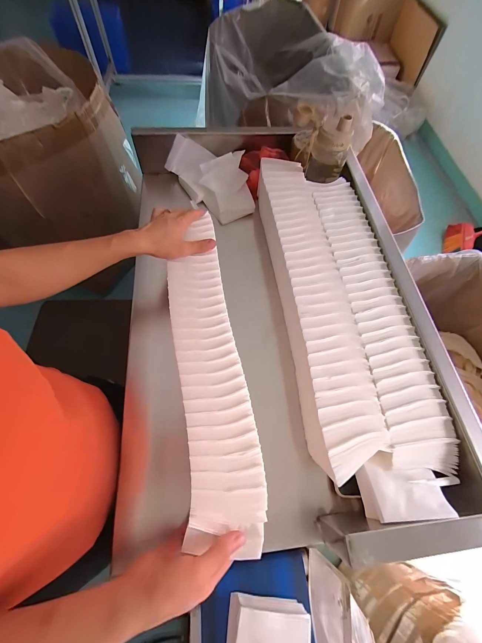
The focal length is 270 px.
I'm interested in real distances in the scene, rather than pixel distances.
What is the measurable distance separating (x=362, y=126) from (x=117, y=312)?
1.028m

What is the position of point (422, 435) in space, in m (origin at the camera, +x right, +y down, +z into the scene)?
(0.255, 0.160, 0.372)

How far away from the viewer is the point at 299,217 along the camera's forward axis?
0.544 metres

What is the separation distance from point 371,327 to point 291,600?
0.401 meters

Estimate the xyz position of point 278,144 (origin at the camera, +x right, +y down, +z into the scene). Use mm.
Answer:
(92, -437, 655)

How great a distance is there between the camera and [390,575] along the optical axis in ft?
2.684

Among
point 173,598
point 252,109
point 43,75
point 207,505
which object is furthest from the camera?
point 43,75

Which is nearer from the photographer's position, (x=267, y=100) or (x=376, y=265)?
(x=376, y=265)

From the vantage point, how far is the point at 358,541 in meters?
0.308

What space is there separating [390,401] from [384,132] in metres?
1.325

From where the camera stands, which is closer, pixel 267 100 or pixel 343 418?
pixel 343 418

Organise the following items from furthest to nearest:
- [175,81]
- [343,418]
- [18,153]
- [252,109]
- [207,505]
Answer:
1. [175,81]
2. [18,153]
3. [252,109]
4. [343,418]
5. [207,505]

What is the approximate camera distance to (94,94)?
1044 mm

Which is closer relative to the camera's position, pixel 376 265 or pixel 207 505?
pixel 207 505

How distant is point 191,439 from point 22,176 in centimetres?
115.8

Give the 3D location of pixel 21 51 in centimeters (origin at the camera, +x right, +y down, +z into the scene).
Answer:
(-91.5, -112.3, 110.4)

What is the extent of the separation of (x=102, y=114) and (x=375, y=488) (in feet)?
4.882

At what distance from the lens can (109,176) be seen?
3.875 ft

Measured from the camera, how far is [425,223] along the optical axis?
1.843 meters

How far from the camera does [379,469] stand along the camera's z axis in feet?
1.219

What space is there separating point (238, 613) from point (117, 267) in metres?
1.165

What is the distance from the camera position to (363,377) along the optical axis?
1.323ft

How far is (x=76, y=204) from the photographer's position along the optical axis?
1.151 m
